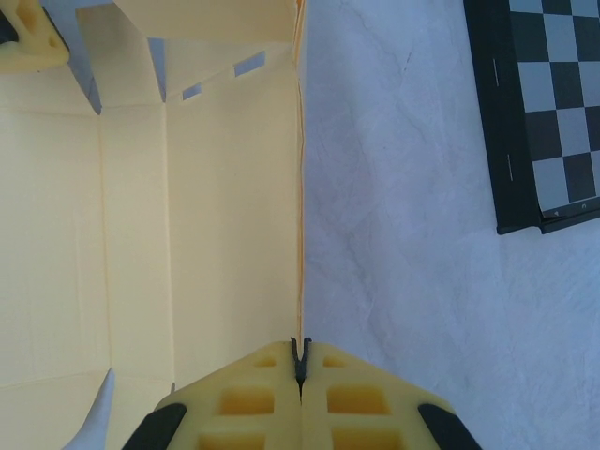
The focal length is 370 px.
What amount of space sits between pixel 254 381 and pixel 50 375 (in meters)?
0.17

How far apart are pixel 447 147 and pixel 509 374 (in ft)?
0.70

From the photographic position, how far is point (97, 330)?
19.9 cm

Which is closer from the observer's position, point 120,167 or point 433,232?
point 120,167

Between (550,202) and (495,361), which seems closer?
(550,202)

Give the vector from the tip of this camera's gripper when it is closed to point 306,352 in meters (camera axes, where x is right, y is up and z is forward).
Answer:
(0.001, 0.007, -0.010)

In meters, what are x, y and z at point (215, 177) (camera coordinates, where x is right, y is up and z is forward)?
(-0.037, 0.022, 0.170)

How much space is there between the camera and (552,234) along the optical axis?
363 mm

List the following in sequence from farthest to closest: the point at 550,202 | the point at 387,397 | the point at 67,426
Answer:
the point at 550,202 → the point at 67,426 → the point at 387,397

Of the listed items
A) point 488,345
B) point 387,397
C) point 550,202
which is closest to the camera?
point 387,397

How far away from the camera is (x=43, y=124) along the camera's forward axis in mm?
186

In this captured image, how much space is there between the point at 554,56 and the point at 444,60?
9.1 centimetres

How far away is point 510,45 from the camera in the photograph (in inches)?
11.41

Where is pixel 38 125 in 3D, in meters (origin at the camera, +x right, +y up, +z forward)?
(-0.131, 0.051, 0.186)

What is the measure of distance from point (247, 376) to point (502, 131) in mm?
320

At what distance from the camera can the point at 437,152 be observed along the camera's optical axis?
30.5cm

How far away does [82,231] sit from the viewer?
7.69 inches

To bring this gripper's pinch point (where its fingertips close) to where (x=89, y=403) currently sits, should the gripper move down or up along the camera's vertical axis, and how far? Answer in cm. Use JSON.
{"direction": "down", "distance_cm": 6.1}

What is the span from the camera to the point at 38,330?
18.8 cm

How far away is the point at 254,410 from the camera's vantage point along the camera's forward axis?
0.234 feet

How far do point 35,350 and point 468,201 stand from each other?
0.32 metres

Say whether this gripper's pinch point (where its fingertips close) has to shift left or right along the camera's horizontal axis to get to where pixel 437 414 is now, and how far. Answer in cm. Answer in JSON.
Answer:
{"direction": "right", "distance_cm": 2.1}

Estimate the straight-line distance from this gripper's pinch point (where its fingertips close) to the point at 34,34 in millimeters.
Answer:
138

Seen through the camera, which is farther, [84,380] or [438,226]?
[438,226]

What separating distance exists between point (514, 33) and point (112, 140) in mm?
305

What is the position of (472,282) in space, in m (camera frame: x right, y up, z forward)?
(0.153, -0.049, 0.318)

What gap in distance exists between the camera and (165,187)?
204 mm
